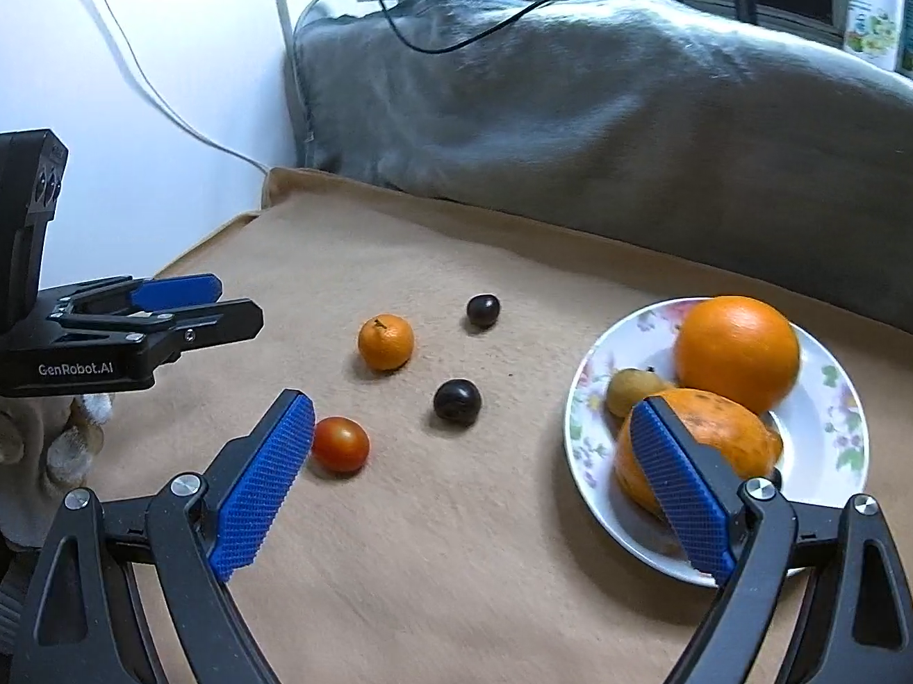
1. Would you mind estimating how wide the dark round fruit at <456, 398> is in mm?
26mm
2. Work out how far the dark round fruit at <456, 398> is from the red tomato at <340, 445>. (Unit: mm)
69mm
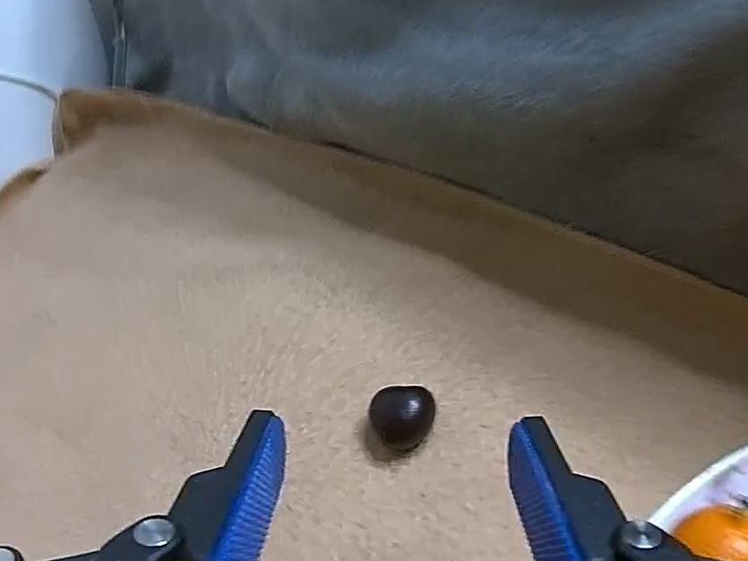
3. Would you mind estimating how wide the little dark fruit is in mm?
22mm
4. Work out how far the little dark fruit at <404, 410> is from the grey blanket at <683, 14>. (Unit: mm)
153mm
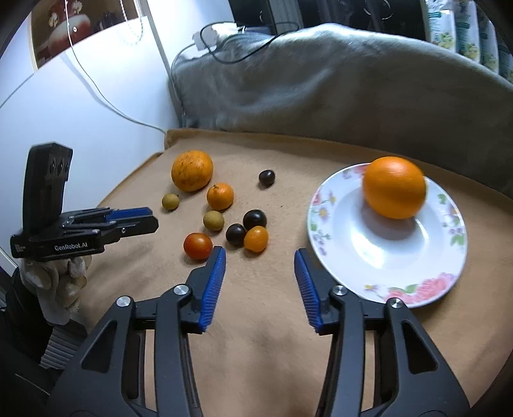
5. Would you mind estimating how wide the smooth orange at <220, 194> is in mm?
37mm
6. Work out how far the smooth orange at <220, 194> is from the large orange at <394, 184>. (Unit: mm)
202mm
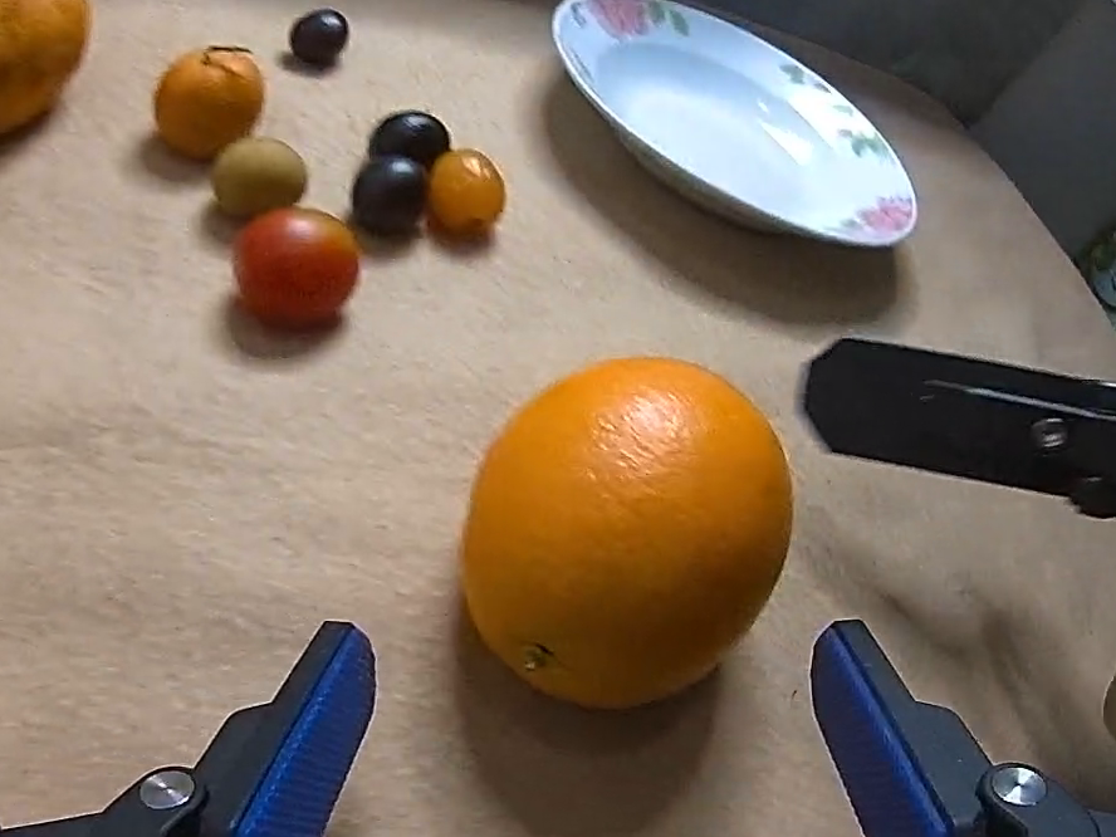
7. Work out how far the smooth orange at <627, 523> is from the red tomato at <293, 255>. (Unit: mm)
106mm
